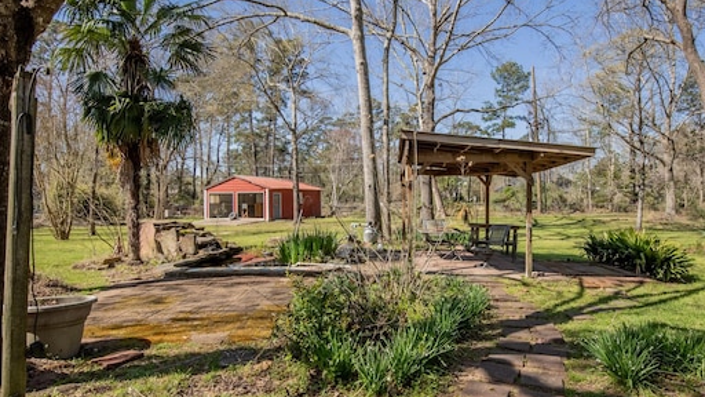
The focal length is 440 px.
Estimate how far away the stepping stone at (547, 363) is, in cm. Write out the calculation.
Edge pixels: (525, 360), (564, 365)
Real size ≈ 29.7 cm
Size in pixels = √((564 - 525)² + (365 - 360)²) = 39 px
Distance from the camera = focal length × real size / size in pixels = 440 × 29.7 / 39 = 335.1 cm
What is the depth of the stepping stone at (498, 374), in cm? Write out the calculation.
Edge pixels: (478, 369), (518, 374)
Real size ≈ 29.1 cm
Size in pixels = √((518 - 478)² + (374 - 369)²) = 40 px
Distance from the camera = focal length × real size / size in pixels = 440 × 29.1 / 40 = 320.1 cm
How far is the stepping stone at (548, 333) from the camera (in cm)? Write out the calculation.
Edge pixels: (531, 334), (561, 333)
Real size ≈ 27.9 cm
Size in pixels = √((561 - 531)² + (334 - 333)²) = 30 px
Distance from the camera = focal length × real size / size in pixels = 440 × 27.9 / 30 = 409.2 cm
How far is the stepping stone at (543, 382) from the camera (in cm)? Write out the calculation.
Edge pixels: (518, 378), (563, 383)
Real size ≈ 31.3 cm
Size in pixels = √((563 - 518)² + (383 - 378)²) = 45 px
Distance from the camera = focal length × real size / size in pixels = 440 × 31.3 / 45 = 306.0 cm
